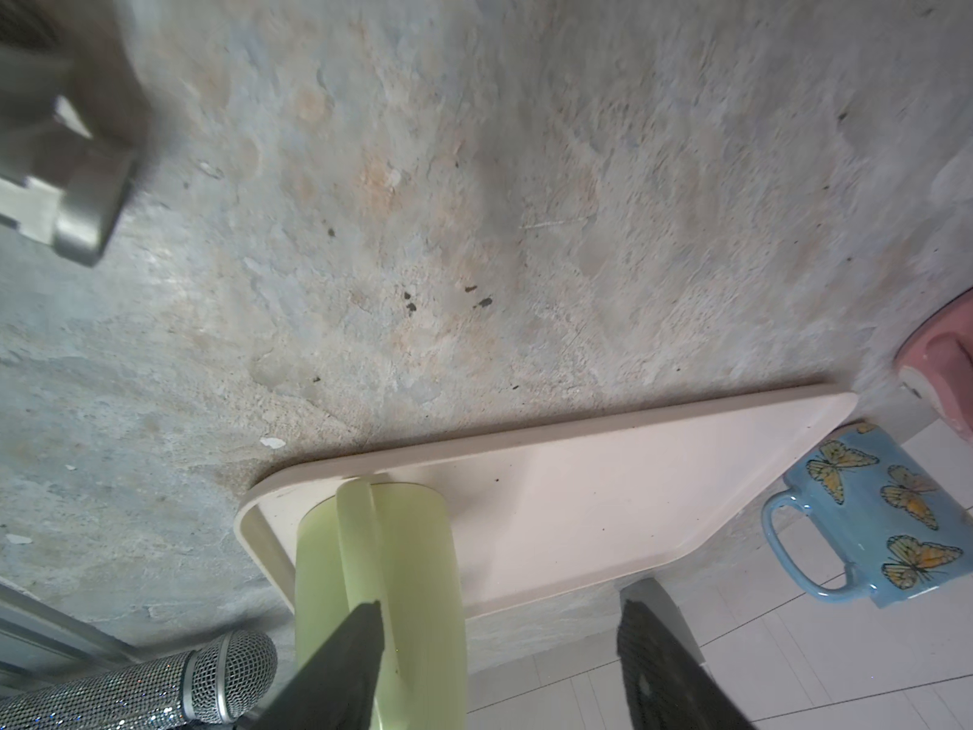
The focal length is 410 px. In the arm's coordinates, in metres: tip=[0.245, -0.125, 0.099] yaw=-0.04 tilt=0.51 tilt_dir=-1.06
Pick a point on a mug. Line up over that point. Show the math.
Mug: at (908, 541)
Where the gripper would land: (426, 333)
Offset right in the image ≈ 0.306 m
Offset up in the image ≈ -0.182 m
Image right, in the arm's axes = (cos(yaw), sin(yaw)) = (cos(-0.04), sin(-0.04)) = (0.999, -0.040)
Image up, in the arm's axes = (-sin(yaw), cos(yaw)) = (0.040, 0.999)
Move = offset right × image right + offset up × image up = 0.306 × (0.999, -0.040) + (-0.182) × (0.040, 0.999) = (0.298, -0.194) m
Target = tip + move = (0.245, -0.125) + (0.298, -0.194) = (0.543, -0.319) m
Length of the move = √(0.298² + (-0.194)²) = 0.356 m
Lined up before the move (within 0.02 m)? 0.356 ≥ 0.02, so no
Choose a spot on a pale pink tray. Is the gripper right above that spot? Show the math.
Pale pink tray: at (580, 503)
Where the gripper would land: (426, 333)
Offset right in the image ≈ 0.088 m
Offset up in the image ≈ -0.179 m
Image right, in the arm's axes = (cos(yaw), sin(yaw)) = (cos(-0.04), sin(-0.04)) = (0.999, -0.040)
Image up, in the arm's axes = (-sin(yaw), cos(yaw)) = (0.040, 0.999)
Move = offset right × image right + offset up × image up = 0.088 × (0.999, -0.040) + (-0.179) × (0.040, 0.999) = (0.081, -0.182) m
Target = tip + move = (0.245, -0.125) + (0.081, -0.182) = (0.326, -0.307) m
Length of the move = √(0.081² + (-0.182)²) = 0.199 m
Lined up (within 0.02 m)? 0.199 ≥ 0.02, so no
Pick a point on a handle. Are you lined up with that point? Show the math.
Handle: at (856, 589)
Where the gripper would land: (426, 333)
Offset right in the image ≈ 0.280 m
Offset up in the image ≈ -0.223 m
Image right, in the arm's axes = (cos(yaw), sin(yaw)) = (cos(-0.04), sin(-0.04)) = (0.999, -0.040)
Image up, in the arm's axes = (-sin(yaw), cos(yaw)) = (0.040, 0.999)
Move = offset right × image right + offset up × image up = 0.280 × (0.999, -0.040) + (-0.223) × (0.040, 0.999) = (0.271, -0.234) m
Target = tip + move = (0.245, -0.125) + (0.271, -0.234) = (0.516, -0.359) m
Length of the move = √(0.271² + (-0.234)²) = 0.358 m
Lined up (within 0.02 m)? 0.358 ≥ 0.02, so no
